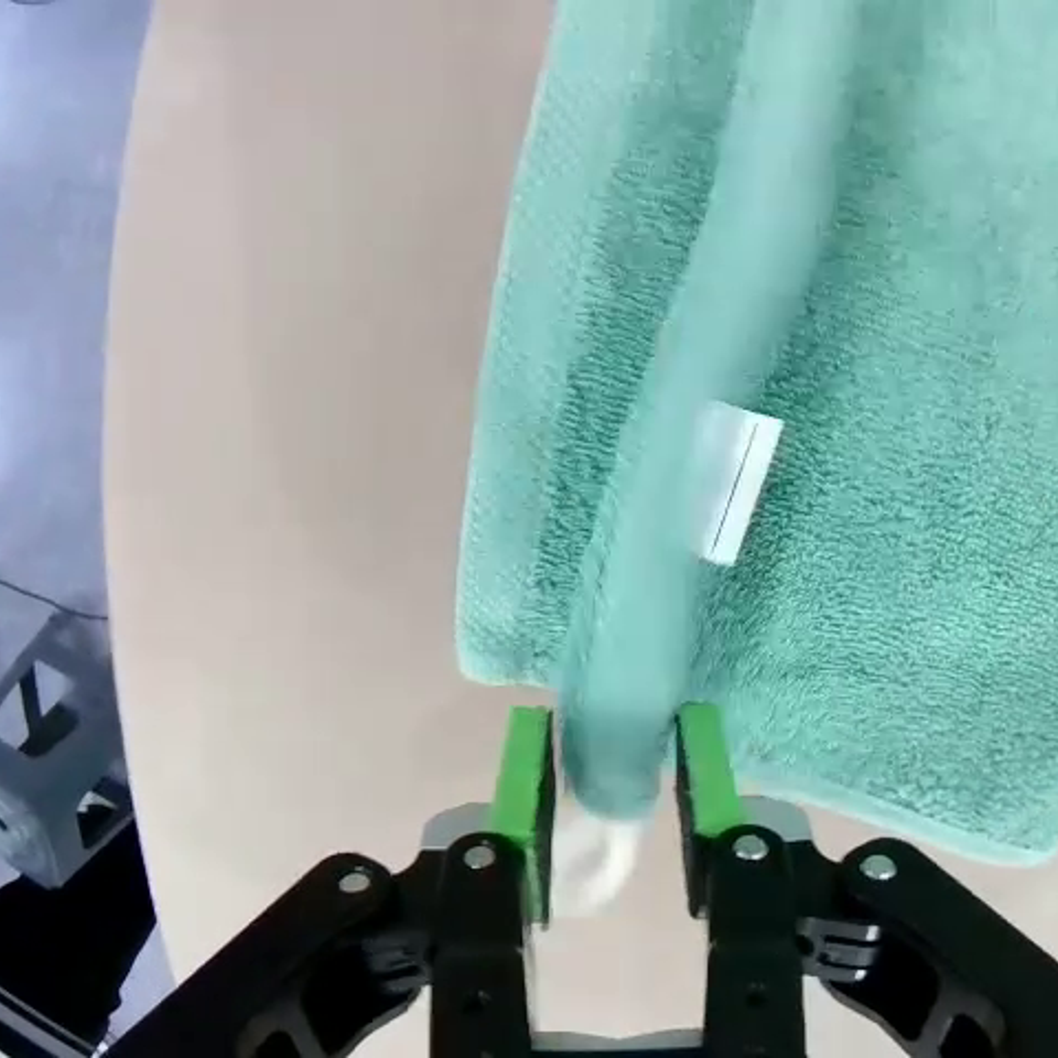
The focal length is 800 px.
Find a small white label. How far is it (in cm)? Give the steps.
Pixel: (735, 483)
Edges: (697, 554), (745, 410)
Size in pixels = sqrt((745 - 697)^2 + (554 - 410)^2) = 152 px
True size ≈ 3.0 cm
Depth = focal length * true size / size in pixels = 800 * 3.0 / 152 = 15.8 cm
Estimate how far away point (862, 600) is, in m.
0.162
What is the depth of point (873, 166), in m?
0.132
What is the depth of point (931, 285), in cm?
13.8
